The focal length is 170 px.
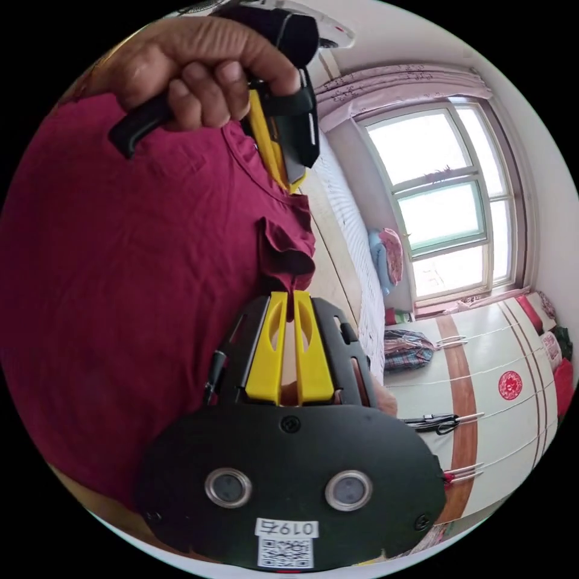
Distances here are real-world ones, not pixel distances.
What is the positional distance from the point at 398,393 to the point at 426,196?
10.810ft

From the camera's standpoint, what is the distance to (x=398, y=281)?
2.264m

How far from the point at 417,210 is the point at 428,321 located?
2.090 metres

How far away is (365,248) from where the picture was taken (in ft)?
6.022

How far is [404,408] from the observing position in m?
1.634

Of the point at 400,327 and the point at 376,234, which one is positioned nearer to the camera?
the point at 376,234

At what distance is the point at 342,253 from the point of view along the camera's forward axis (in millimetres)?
825

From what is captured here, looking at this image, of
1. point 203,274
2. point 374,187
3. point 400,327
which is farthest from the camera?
point 400,327

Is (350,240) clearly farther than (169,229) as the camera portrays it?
Yes

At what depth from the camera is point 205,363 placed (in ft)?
0.636

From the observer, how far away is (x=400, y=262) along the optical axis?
2.191 metres

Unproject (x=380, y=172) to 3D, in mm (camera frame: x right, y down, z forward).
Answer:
(1501, -1963, 2113)

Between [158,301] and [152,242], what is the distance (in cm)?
7.0

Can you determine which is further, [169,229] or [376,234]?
[376,234]

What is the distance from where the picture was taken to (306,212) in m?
0.458

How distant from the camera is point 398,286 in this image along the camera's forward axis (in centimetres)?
306.2

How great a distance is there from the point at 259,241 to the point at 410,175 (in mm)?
3423

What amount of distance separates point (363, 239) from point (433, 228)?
2.059 m

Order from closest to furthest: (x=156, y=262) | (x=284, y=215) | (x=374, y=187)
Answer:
(x=156, y=262) → (x=284, y=215) → (x=374, y=187)

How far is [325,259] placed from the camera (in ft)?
2.050

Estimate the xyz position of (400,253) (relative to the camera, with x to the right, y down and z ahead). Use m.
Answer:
(1.619, -0.580, 2.123)

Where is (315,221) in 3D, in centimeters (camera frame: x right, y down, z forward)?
(10.2, -27.5, 61.3)

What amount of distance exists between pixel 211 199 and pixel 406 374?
2929 mm
